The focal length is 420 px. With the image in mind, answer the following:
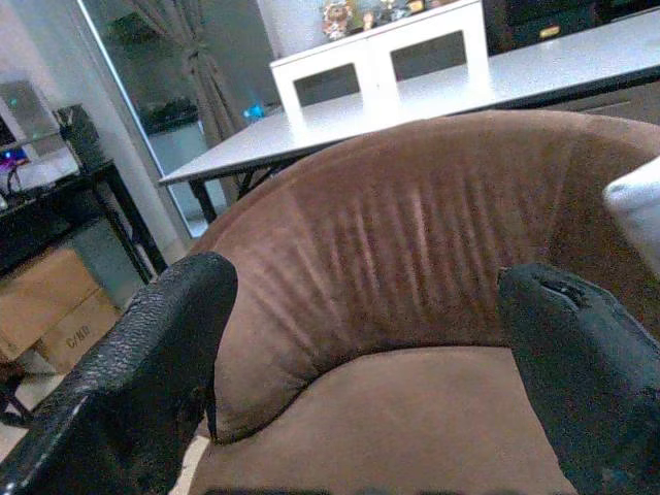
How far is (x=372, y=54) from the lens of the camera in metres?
1.345

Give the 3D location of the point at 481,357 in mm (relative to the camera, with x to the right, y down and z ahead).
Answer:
(245, 175, 677)

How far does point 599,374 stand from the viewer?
0.210ft

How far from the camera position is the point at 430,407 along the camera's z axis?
1.994ft

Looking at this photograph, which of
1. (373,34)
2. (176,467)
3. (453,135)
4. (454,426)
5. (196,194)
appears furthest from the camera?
(373,34)

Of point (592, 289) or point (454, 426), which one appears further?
point (454, 426)

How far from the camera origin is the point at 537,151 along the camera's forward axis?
60.3 cm

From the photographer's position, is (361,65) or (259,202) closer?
(259,202)

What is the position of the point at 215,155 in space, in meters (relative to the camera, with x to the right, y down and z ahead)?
(-0.302, -0.247, 1.109)

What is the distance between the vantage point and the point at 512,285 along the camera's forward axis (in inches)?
3.73

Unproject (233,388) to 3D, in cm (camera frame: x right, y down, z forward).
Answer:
(-14.8, 21.5, 64.8)

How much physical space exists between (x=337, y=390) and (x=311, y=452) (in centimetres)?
12.4

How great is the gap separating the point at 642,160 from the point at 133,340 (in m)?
0.620

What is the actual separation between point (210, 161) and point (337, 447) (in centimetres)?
74.4

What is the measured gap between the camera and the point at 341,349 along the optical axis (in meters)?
0.760

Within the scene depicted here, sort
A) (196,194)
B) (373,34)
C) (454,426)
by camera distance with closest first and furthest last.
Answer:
(454,426)
(196,194)
(373,34)

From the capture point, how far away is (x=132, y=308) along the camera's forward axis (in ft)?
0.234

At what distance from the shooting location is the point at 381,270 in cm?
70.9

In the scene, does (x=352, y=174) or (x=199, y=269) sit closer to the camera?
(x=199, y=269)

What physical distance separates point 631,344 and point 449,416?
0.579 meters

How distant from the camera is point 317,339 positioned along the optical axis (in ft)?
2.411

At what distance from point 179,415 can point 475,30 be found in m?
1.467

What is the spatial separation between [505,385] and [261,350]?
0.376 meters
